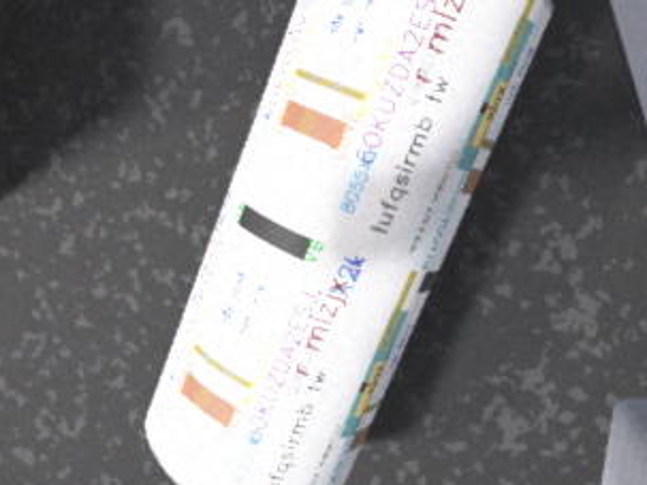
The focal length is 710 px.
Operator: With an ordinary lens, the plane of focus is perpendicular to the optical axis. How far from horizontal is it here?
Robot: 13 deg
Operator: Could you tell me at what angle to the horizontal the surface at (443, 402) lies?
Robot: 0 deg
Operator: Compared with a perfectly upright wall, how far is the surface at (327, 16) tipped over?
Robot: 54 deg
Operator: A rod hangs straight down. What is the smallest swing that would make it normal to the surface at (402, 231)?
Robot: 36 deg
